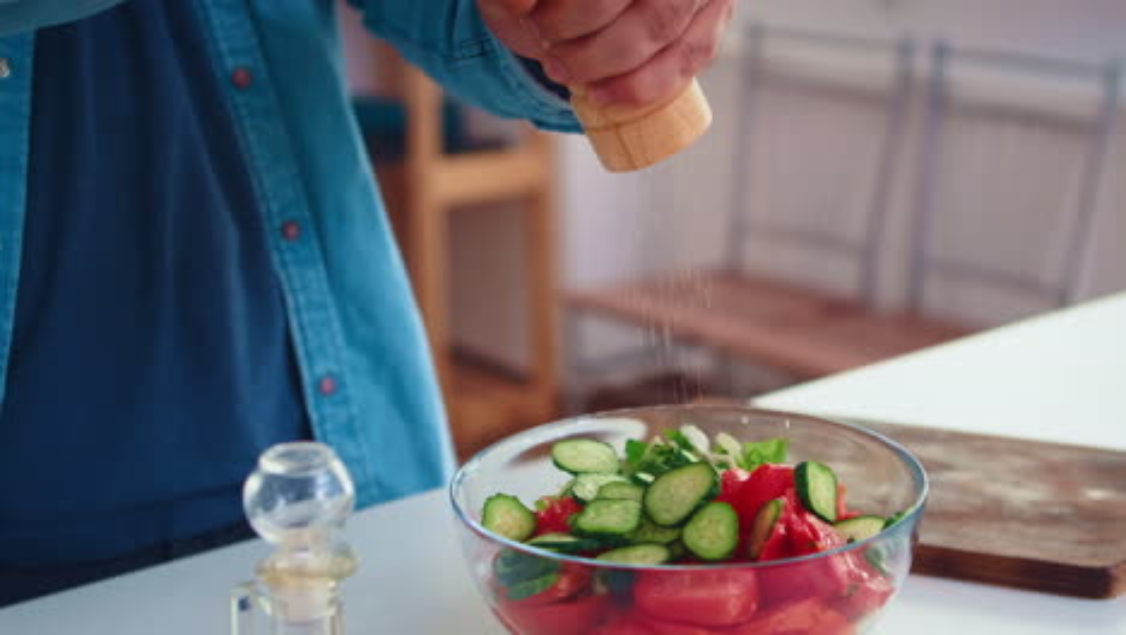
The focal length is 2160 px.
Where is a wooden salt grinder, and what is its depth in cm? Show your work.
Position in the image: (643, 128)
Opposite edges: (588, 135), (710, 119)
Size in the image = √((710 - 588)² + (135 - 119)²) = 123 px
Real size ≈ 6.5 cm
Depth = focal length × real size / size in the image = 2160 × 6.5 / 123 = 114.1 cm
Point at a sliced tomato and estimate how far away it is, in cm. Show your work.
Position in the image: (698, 595)
Opposite edges: (633, 595), (756, 597)
Size in the image = √((756 - 633)² + (597 - 595)²) = 123 px
Real size ≈ 5.7 cm
Depth = focal length × real size / size in the image = 2160 × 5.7 / 123 = 100.1 cm
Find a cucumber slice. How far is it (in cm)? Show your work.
Position in the image: (564, 542)
Opposite edges: (528, 542), (600, 544)
Size in the image = √((600 - 528)² + (544 - 542)²) = 72 px
Real size ≈ 3.5 cm
Depth = focal length × real size / size in the image = 2160 × 3.5 / 72 = 105.0 cm
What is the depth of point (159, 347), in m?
1.358
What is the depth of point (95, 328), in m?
1.339
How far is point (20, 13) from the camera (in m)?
1.130
